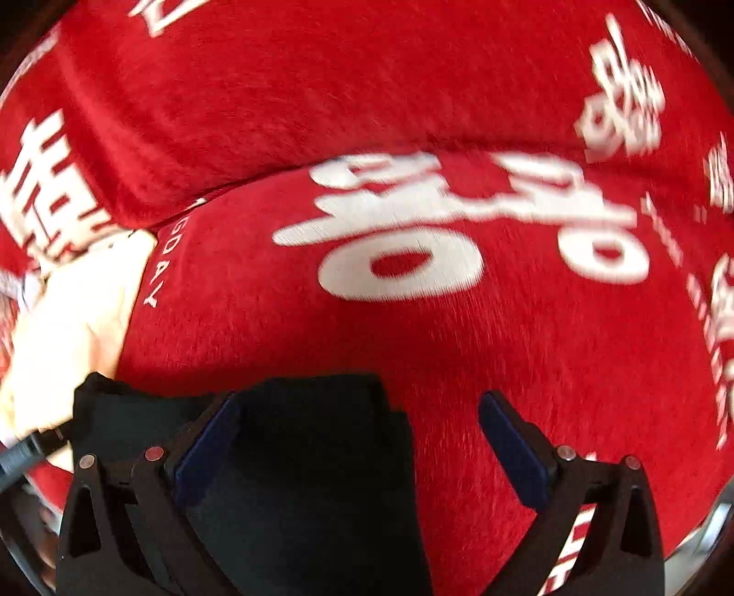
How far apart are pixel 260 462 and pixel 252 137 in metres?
0.28

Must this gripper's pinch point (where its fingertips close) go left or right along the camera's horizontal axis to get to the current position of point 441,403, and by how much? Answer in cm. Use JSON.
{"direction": "right", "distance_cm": 4.6}

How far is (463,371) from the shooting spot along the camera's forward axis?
0.15 meters

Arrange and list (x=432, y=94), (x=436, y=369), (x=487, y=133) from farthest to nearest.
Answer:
(x=487, y=133)
(x=432, y=94)
(x=436, y=369)

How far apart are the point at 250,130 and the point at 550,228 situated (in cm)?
29.8

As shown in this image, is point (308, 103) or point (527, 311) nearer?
point (527, 311)

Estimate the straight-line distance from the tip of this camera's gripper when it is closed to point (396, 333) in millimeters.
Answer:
54

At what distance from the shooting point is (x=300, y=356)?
177 mm

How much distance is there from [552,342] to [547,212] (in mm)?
131

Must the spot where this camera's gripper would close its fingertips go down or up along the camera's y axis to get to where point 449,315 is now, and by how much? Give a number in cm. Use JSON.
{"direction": "up", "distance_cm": 3.5}

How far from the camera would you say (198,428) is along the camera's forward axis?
0.08 m

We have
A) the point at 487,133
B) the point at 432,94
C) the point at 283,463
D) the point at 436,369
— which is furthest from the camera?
the point at 487,133

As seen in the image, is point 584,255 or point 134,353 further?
point 134,353

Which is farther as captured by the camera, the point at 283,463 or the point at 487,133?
the point at 487,133

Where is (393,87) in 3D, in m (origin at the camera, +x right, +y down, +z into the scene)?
(0.032, -0.203, 0.193)

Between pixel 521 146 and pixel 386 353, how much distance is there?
0.920 ft

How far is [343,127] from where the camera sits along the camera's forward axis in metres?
0.23

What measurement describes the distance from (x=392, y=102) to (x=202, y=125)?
193mm

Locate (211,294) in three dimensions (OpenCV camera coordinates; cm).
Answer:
(-12.7, -1.5, 22.0)

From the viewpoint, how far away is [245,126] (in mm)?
219

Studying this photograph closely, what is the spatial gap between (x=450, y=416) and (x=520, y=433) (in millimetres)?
69

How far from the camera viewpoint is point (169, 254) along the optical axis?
0.27 m

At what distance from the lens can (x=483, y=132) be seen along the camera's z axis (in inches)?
9.07

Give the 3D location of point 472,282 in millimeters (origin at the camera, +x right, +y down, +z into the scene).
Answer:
(77, -20, 180)

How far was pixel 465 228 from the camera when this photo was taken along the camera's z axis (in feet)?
0.67

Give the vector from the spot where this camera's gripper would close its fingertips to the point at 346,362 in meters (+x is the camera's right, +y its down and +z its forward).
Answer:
(-0.008, -0.006, 0.040)

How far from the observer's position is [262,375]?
17.5cm
